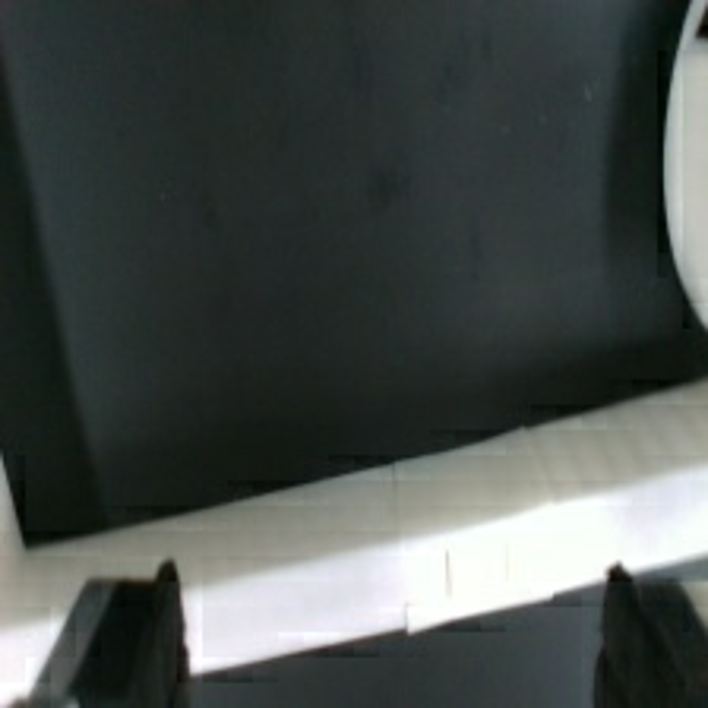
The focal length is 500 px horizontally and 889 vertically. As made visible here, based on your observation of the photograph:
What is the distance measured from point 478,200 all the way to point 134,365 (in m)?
0.131

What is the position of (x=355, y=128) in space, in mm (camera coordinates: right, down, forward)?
(-1, -42, 170)

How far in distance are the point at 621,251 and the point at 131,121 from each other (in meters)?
0.173

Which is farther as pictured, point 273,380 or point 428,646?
point 428,646

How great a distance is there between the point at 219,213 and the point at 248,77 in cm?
2.8

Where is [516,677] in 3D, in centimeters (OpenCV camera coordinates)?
(6.9, 8.1, 21.9)

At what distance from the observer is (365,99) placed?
168mm

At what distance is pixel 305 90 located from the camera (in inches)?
6.59

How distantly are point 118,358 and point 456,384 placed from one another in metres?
0.127

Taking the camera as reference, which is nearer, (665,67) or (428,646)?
(665,67)

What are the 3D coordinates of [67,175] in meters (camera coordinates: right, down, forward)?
(-0.100, -0.034, 0.173)

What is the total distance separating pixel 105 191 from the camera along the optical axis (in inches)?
6.85

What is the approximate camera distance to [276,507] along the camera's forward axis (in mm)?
186

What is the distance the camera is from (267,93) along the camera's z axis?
0.550 ft

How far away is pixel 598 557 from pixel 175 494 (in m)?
0.157

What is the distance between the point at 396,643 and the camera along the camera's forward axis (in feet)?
0.705

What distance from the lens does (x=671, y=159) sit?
167mm

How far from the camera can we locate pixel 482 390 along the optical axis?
0.190m

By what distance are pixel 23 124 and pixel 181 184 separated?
0.174ft

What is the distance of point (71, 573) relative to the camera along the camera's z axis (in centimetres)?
18.6

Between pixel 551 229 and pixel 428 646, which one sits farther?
pixel 428 646
